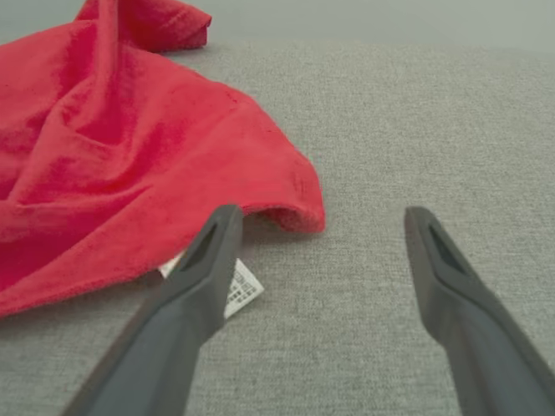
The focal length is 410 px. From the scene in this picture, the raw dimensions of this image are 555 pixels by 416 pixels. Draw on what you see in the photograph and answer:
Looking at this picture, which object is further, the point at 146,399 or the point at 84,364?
the point at 84,364

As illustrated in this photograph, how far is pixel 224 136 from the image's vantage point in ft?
0.628

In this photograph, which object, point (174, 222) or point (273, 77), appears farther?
point (273, 77)

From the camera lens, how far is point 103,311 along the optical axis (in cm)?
16.5

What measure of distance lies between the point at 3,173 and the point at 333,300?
0.504ft

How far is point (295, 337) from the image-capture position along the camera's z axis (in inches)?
6.17

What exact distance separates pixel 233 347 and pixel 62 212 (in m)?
0.082

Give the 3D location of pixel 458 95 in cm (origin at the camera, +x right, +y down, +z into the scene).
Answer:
(12.9, -8.0, 28.0)

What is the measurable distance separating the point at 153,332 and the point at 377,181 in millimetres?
162

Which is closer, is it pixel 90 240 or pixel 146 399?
pixel 146 399

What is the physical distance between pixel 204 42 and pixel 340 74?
11.2 cm

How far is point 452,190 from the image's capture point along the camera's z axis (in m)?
0.209

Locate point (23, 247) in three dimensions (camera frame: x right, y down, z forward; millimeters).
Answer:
(-94, 15, 159)

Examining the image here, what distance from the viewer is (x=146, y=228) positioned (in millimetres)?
162

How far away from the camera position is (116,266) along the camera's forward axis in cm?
15.7

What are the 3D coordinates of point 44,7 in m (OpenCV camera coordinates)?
(-0.349, -0.301, 0.617)

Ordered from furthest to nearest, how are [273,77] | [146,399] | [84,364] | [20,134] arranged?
1. [273,77]
2. [20,134]
3. [84,364]
4. [146,399]

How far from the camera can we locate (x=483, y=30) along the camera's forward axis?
24.53 inches

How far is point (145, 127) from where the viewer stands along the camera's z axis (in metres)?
0.205

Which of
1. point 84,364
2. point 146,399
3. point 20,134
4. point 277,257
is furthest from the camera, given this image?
point 20,134

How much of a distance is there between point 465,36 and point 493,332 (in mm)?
691

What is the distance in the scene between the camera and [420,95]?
0.276 m

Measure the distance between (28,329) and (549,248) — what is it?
0.731 ft
